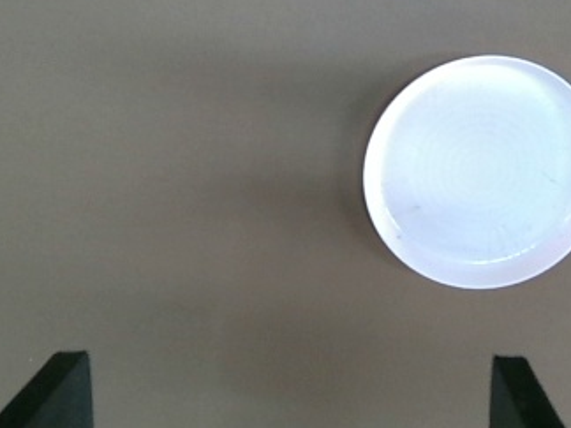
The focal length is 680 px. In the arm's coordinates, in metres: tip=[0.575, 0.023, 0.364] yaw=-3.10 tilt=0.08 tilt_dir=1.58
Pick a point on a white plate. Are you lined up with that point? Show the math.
White plate: pixel (485, 155)
Where the gripper would land: (325, 108)
Gap right in the picture ≈ 0.124 m
Gap up in the picture ≈ -0.039 m
Picture right, in the arm's axes = (cos(yaw), sin(yaw)) = (cos(-3.10), sin(-3.10)) = (-0.999, -0.042)
Picture up, in the arm's axes = (-sin(yaw), cos(yaw)) = (0.042, -0.999)
Move = gap right × picture right + gap up × picture up = 0.124 × (-0.999, -0.042) + (-0.039) × (0.042, -0.999) = (-0.126, 0.034) m
Target = tip + move = (0.575, 0.023) + (-0.126, 0.034) = (0.449, 0.057) m
Length of the move = √((-0.126)² + 0.034²) = 0.131 m
Lined up (within 0.02 m)? 0.131 ≥ 0.02, so no
